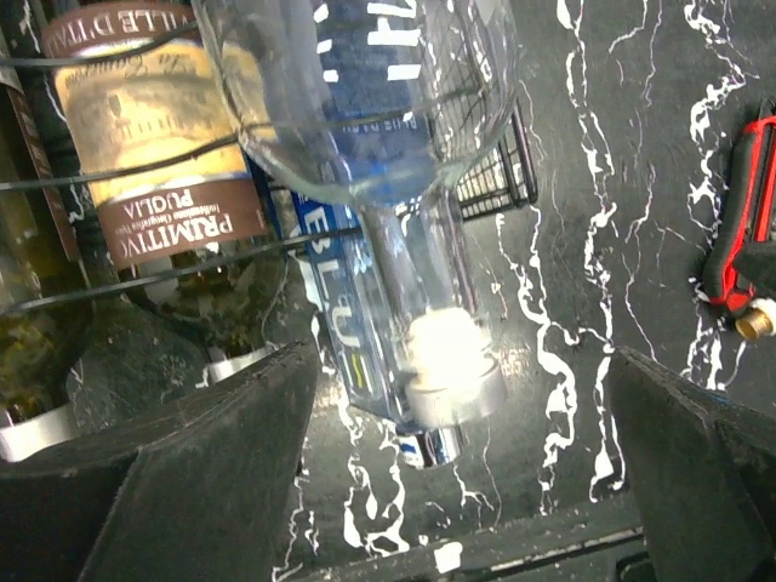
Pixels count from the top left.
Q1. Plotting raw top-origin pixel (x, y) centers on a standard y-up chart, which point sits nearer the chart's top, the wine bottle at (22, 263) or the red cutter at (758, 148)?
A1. the wine bottle

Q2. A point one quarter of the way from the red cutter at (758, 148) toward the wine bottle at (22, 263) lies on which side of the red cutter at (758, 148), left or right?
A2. left

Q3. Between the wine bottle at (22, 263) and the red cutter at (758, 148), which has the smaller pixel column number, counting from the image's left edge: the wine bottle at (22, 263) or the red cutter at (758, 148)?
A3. the wine bottle

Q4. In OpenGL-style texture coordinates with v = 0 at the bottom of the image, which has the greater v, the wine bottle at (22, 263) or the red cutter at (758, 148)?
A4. the red cutter

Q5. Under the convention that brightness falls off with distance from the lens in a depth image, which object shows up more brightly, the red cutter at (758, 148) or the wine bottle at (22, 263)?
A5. the wine bottle

